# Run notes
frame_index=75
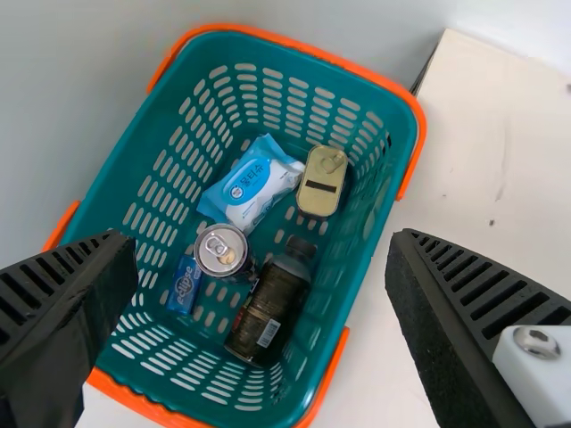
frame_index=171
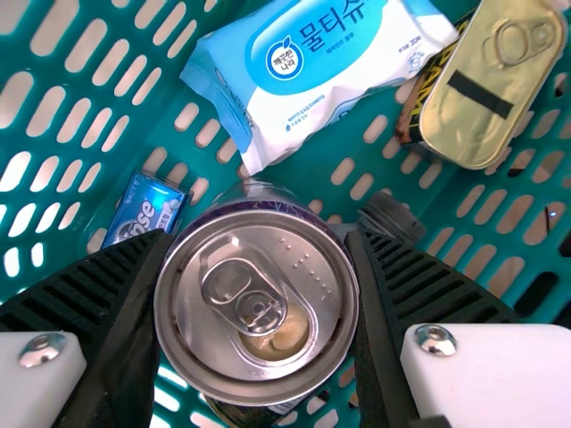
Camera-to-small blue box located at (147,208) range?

Approximately 218 millimetres

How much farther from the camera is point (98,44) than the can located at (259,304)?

Approximately 58 millimetres

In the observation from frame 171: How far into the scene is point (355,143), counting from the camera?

Approximately 244 millimetres

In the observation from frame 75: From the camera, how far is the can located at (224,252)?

Approximately 349 millimetres

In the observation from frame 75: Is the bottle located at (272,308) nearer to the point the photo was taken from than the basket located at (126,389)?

No

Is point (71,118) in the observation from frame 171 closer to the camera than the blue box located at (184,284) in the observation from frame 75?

Yes

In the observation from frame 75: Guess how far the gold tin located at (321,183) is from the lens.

Approximately 479 millimetres

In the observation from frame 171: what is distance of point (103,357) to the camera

Approximately 70 millimetres

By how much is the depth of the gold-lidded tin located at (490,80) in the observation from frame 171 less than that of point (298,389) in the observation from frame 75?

93 millimetres

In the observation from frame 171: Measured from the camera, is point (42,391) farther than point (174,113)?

No

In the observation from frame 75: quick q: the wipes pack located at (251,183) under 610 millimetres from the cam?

Yes

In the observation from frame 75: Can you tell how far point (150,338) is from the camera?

Approximately 397 millimetres

